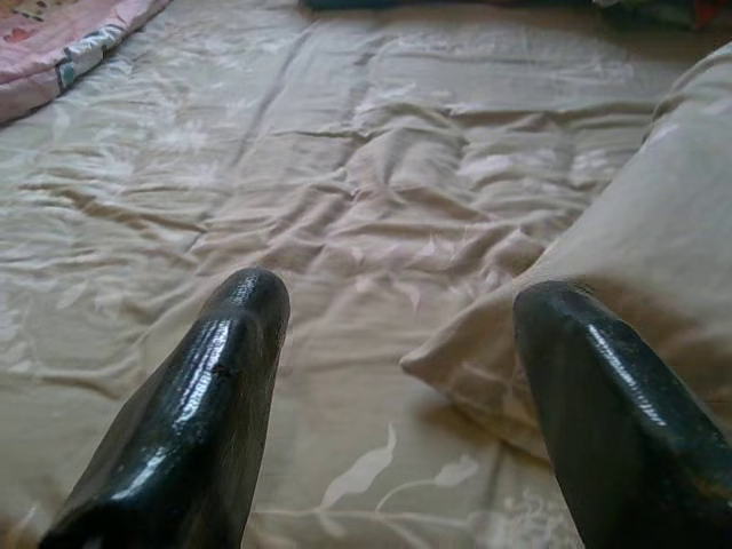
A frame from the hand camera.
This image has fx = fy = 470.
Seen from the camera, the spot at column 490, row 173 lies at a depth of 56.1 cm.
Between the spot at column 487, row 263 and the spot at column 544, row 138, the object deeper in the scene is the spot at column 544, row 138.
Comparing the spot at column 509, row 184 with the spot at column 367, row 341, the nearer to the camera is the spot at column 367, row 341.
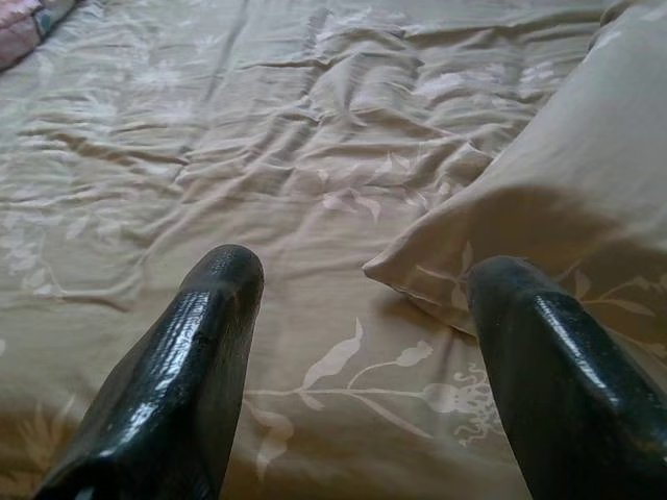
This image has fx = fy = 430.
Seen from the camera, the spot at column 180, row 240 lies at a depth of 43.5 cm.
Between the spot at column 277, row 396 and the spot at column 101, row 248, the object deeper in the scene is the spot at column 101, row 248.
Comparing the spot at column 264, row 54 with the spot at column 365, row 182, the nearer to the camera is the spot at column 365, row 182.
